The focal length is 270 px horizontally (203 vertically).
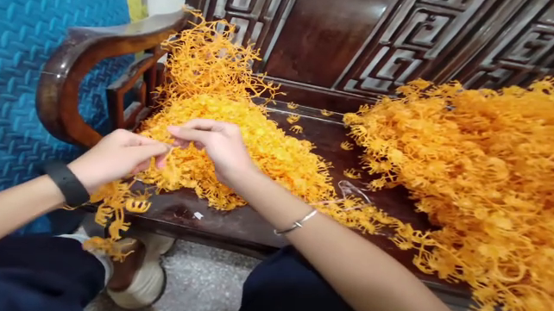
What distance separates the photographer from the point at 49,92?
18.6 cm

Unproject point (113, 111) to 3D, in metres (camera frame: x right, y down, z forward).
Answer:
(-0.229, -0.082, 0.336)

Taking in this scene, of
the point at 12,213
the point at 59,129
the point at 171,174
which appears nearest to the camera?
the point at 12,213

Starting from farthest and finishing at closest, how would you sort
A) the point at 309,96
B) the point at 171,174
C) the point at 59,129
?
the point at 309,96, the point at 171,174, the point at 59,129

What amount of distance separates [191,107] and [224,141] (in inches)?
8.01

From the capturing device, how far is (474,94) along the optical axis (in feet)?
1.85

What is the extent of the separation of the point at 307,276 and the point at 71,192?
245 millimetres

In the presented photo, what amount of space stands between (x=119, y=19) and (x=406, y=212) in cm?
69.6

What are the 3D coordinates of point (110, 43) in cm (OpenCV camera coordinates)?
(-17.8, -16.3, 25.0)

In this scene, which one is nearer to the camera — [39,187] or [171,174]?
[39,187]

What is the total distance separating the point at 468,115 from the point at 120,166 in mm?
582

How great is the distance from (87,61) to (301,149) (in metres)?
0.37

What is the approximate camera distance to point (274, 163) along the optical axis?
1.472ft

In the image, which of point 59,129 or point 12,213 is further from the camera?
point 59,129

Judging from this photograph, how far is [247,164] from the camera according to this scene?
0.884 feet

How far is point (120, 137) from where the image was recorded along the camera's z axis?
0.732 ft

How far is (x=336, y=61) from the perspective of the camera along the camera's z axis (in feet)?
2.23

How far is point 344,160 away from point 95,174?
50.6 cm

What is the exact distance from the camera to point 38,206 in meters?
0.16

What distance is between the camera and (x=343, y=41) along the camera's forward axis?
636 mm

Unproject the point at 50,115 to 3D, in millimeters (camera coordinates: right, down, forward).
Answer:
(-201, -47, 198)

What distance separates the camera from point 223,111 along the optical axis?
43.7 centimetres
